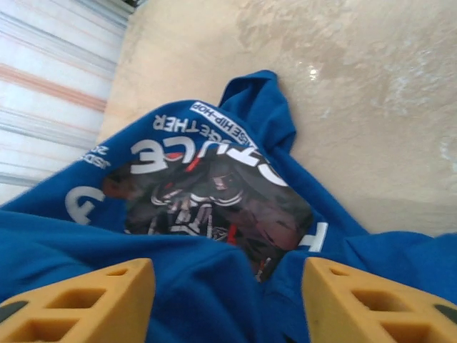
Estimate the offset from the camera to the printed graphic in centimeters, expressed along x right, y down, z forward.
-0.4, 2.0, 20.6

